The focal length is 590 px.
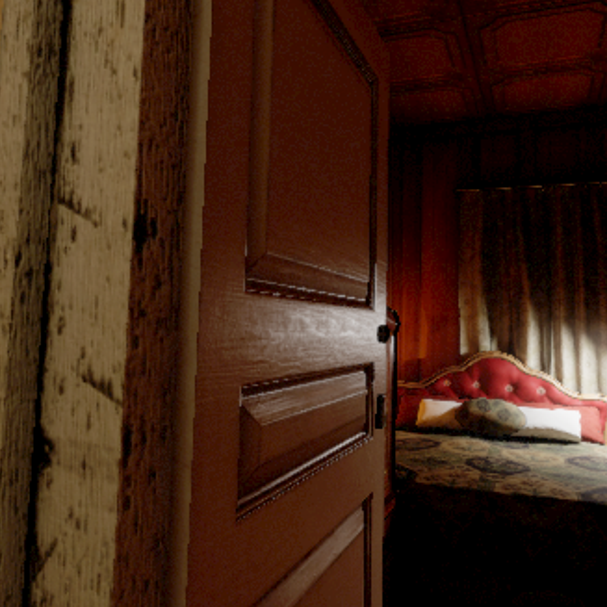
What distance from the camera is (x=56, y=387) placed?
0.78m

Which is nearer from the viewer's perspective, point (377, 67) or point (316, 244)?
point (316, 244)

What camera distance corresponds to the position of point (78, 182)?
78 centimetres

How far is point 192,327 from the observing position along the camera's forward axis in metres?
0.84

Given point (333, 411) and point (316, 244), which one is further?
point (333, 411)

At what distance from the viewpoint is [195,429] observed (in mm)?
838

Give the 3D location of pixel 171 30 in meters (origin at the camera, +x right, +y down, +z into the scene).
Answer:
(-0.19, -0.39, 0.81)

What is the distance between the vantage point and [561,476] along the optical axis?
3030 mm

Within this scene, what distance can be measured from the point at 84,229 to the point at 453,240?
4.29m

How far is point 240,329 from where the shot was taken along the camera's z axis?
957 mm

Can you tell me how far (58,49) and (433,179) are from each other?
4.34 metres

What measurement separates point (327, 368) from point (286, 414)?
0.24 m

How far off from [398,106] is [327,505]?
3.75m

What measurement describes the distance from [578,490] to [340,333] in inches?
75.6

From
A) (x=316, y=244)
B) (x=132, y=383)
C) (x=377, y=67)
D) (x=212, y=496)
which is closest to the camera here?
(x=132, y=383)

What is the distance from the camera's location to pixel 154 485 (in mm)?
806

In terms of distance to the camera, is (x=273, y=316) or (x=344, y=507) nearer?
(x=273, y=316)

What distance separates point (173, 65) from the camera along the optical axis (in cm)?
82

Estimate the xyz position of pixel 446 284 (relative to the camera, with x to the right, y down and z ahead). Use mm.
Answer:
(1143, -163, 4786)

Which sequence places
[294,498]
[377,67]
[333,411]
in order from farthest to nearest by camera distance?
[377,67] > [333,411] > [294,498]

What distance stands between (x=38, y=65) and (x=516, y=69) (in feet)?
12.1

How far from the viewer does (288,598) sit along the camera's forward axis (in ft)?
3.86

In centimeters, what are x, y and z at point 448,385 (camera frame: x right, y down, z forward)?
(110, 61, 458)
